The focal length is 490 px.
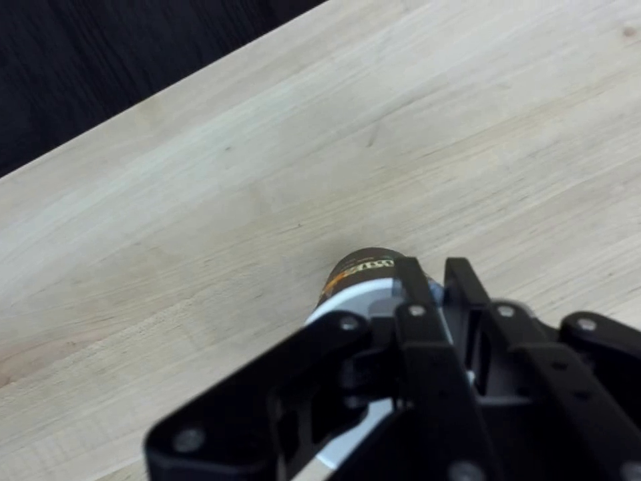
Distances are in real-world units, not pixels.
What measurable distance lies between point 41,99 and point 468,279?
123.1cm

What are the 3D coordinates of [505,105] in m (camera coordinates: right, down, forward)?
(0.102, -0.075, 0.266)

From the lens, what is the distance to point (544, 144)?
10.63 inches

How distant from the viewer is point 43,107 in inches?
44.56

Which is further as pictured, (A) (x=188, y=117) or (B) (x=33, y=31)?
(B) (x=33, y=31)

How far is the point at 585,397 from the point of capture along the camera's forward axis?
0.09 metres

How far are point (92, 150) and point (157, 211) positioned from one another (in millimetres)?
48

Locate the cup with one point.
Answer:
(356, 268)

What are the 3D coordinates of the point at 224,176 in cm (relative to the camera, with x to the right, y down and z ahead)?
(-5.4, -3.6, 28.3)

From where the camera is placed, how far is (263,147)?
27.8cm

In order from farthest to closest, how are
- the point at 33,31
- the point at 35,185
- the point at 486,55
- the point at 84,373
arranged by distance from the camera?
1. the point at 33,31
2. the point at 84,373
3. the point at 35,185
4. the point at 486,55

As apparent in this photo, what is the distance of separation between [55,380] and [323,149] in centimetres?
22.2

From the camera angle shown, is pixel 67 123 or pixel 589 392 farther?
pixel 67 123

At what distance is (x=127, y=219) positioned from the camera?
0.29m

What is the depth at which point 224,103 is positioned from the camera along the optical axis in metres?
0.27

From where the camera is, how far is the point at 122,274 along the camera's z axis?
29.9cm

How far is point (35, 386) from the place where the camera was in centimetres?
31.9

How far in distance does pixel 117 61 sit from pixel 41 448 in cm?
97.0
